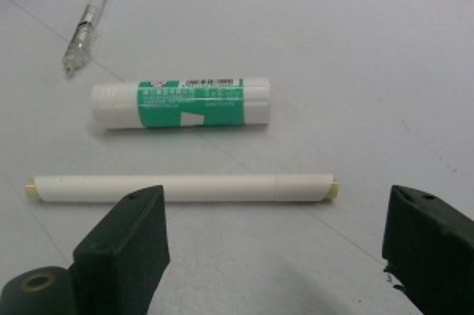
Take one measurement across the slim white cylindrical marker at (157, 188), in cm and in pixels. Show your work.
True span ≈ 14.8 cm
Edges: (26, 188), (336, 188)
Span in pixels = 336 - 26 = 310 px
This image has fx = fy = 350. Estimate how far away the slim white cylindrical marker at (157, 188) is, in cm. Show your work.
Depth = focal length × true span / span in pixels = 350 × 14.8 / 310 = 16.7 cm
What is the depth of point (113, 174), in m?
0.181
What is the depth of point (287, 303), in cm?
13.7
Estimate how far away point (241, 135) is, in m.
0.197
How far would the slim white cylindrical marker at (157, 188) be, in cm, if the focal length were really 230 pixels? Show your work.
Depth = focal length × true span / span in pixels = 230 × 14.8 / 310 = 11.0 cm
